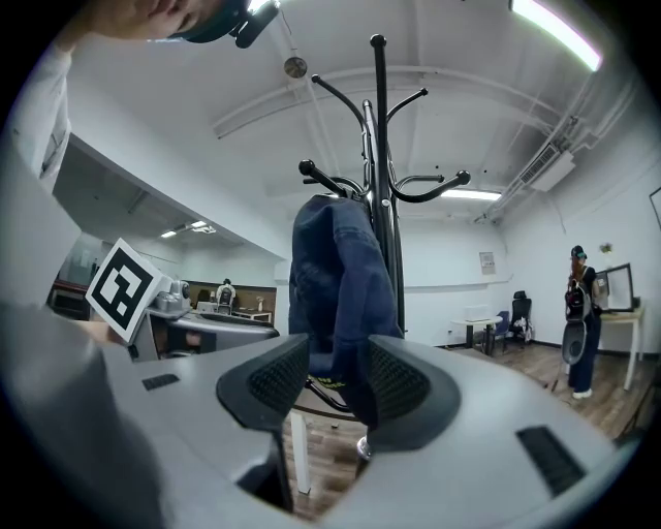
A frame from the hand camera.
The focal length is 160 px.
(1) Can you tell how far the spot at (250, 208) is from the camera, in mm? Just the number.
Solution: 2741
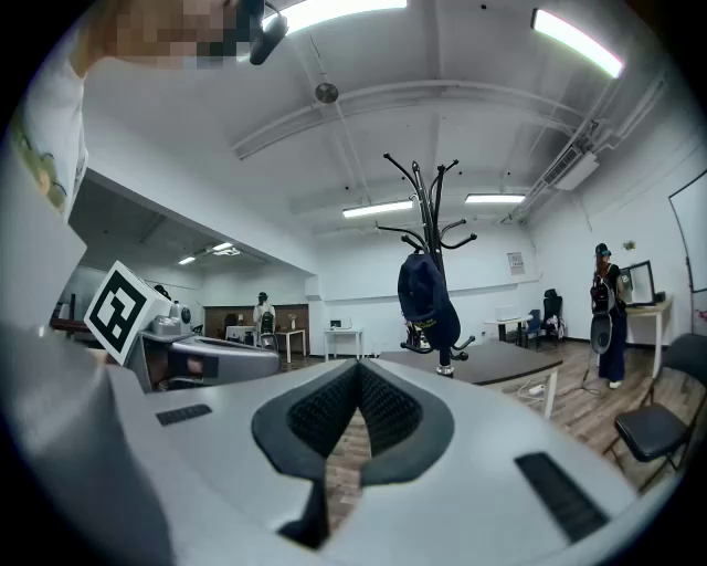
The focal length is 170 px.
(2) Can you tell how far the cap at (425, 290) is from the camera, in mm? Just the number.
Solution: 404
